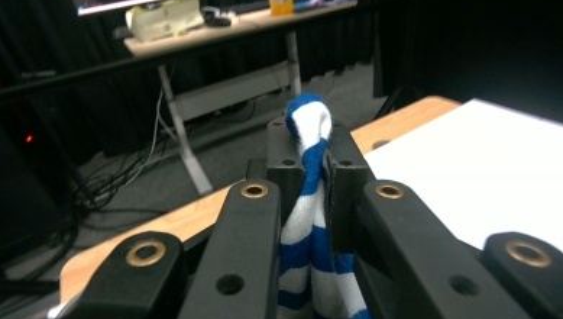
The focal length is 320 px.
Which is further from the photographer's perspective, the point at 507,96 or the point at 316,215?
the point at 507,96

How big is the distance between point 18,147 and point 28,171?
0.316 feet

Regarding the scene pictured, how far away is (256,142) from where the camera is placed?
1.92m

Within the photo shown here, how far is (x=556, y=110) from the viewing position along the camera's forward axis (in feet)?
3.28

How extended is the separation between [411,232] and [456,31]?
146.4 centimetres

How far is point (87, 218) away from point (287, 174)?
1699mm

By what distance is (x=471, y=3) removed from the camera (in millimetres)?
1155

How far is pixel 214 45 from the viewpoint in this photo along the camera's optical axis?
3.474 feet

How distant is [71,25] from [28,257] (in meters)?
1.14

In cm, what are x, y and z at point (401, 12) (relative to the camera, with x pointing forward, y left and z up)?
(139.8, -54.3, 66.3)

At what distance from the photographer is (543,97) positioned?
1022 millimetres

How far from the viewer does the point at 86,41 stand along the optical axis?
165.2 cm

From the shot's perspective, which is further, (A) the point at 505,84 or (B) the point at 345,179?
(A) the point at 505,84

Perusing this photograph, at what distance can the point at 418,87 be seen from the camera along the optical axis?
5.008 ft

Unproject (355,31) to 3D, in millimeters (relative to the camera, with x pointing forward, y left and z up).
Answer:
(2512, -597, 1035)

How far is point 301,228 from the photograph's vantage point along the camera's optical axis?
9.1 centimetres

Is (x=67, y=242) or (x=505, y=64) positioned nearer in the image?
(x=505, y=64)

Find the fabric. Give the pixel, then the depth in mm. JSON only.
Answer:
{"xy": [307, 125], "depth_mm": 95}
